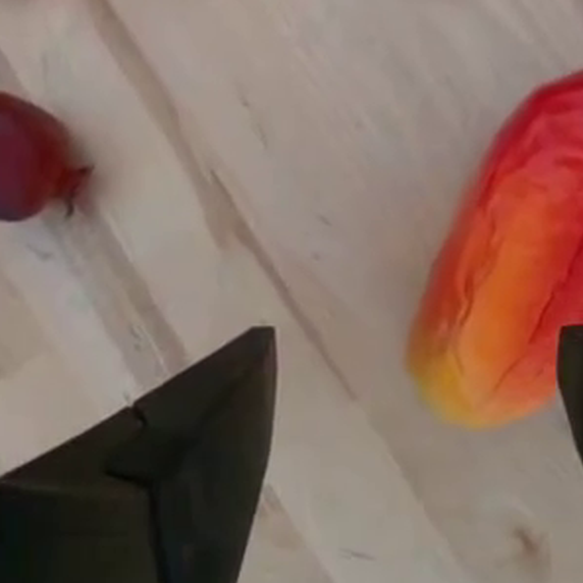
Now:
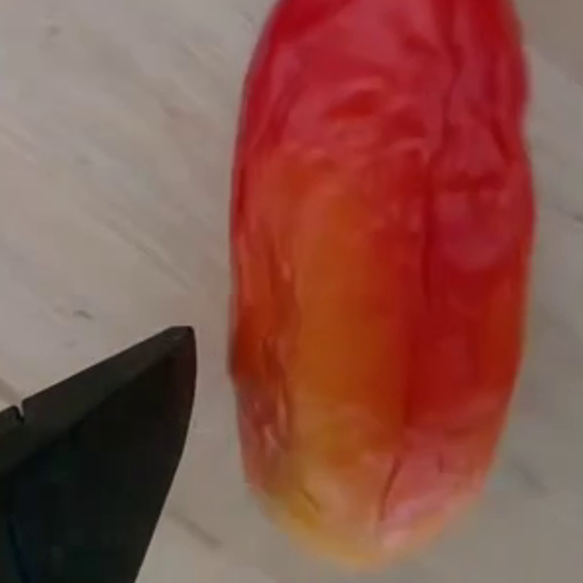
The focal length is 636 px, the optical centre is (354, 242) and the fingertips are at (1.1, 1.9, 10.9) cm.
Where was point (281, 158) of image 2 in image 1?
[518, 176]
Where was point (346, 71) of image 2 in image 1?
[573, 144]
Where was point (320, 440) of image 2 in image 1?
[479, 335]
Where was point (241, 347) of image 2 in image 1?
[450, 271]
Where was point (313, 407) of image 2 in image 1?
[483, 315]
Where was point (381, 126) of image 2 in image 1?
[581, 179]
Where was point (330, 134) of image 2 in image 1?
[551, 173]
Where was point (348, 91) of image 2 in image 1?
[570, 155]
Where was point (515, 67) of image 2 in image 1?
out of view
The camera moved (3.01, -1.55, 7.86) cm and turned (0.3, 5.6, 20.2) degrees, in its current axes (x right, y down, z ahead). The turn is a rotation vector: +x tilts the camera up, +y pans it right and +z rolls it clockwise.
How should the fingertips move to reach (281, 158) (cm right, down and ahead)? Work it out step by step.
Same point in image 1: (518, 176)
Lens distortion: small
Corrected for the turn = (518, 176) rotated by (-0.3, -5.6, -20.2) degrees = (423, 140)
Parallax in x = 423 - 281 = 142 px
Pixels from centre = 423 - 354 = 69 px
Depth = (focal length × move right - pixels from centre × move ahead) / parallax = (636 × 3.01 - 69 × 7.86) / 142 = (1914.36 - 542.34) / 142 = 1372.02 / 142 = 9.7 cm
Right of the camera = (x - centre x) × depth / focal length = (281 - 354) × 9.7 / 636 = -1.1 cm
Down from the camera = (y - centre y) × depth / focal length = (158 - 242) × 9.7 / 636 = -1.3 cm
Offset = (right, down, depth) - fingertips = (-1.1, -1.3, 9.7) - (1.1, 1.9, 10.9) = (-2.2, -3.2, -1.2) cm
Is that point where the fingertips would close? no
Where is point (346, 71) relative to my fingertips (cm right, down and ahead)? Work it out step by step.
Same point in image 1: (573, 144)
Lens distortion: small
Corrected for the turn = (573, 144) rotated by (-0.3, -5.6, -20.2) degrees = (462, 93)
Parallax in x = 462 - 346 = 116 px
Pixels from centre = 462 - 354 = 108 px
Depth = (focal length × move right - pixels from centre × move ahead) / parallax = (636 × 3.01 - 108 × 7.86) / 116 = (1914.36 - 848.88) / 116 = 1065.48 / 116 = 9.2 cm
Right of the camera = (x - centre x) × depth / focal length = (346 - 354) × 9.2 / 636 = -0.1 cm
Down from the camera = (y - centre y) × depth / focal length = (71 - 242) × 9.2 / 636 = -2.5 cm
Offset = (right, down, depth) - fingertips = (-0.1, -2.5, 9.2) - (1.1, 1.9, 10.9) = (-1.2, -4.4, -1.7) cm
Is that point where the fingertips would close? no
